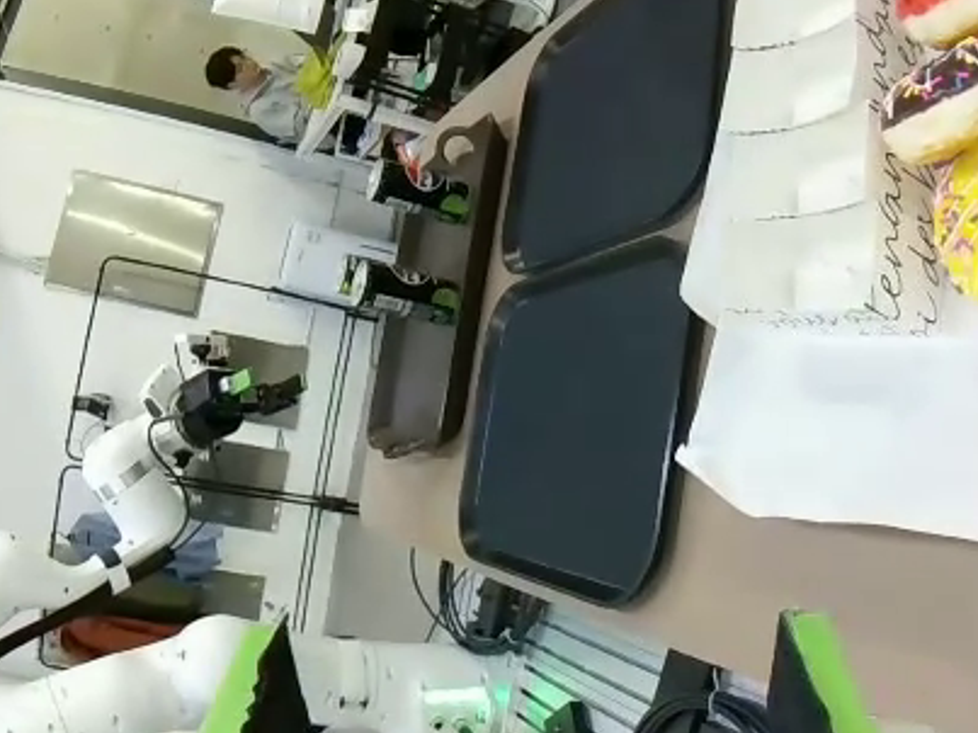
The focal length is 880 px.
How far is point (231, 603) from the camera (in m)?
4.102
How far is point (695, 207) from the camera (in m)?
0.603
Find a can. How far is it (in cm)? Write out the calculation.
Pixel: (379, 287)
Opposite edges: (346, 278), (457, 305)
Apparent size = sqrt((457 - 346)**2 + (305 - 278)**2) = 114 px
Physical size ~ 12.8 cm
Depth = focal length * physical size / apparent size = 880 * 12.8 / 114 = 98.8 cm
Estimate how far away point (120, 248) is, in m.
3.944
